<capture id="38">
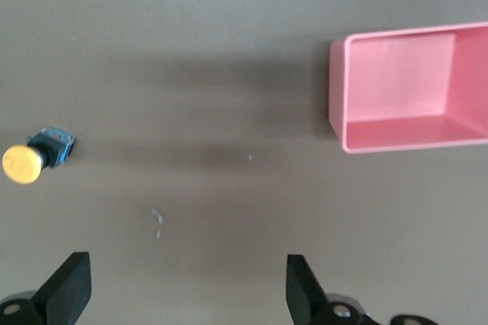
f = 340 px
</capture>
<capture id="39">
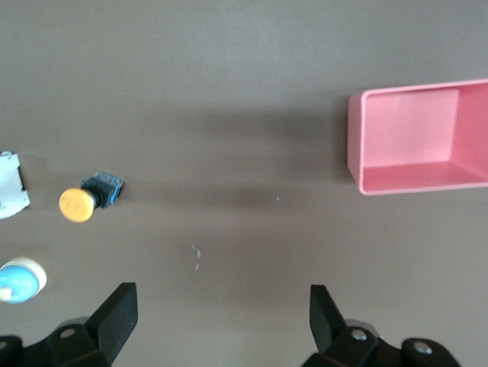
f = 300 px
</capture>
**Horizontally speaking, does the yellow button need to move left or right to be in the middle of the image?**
Right

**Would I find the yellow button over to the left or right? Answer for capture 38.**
Left

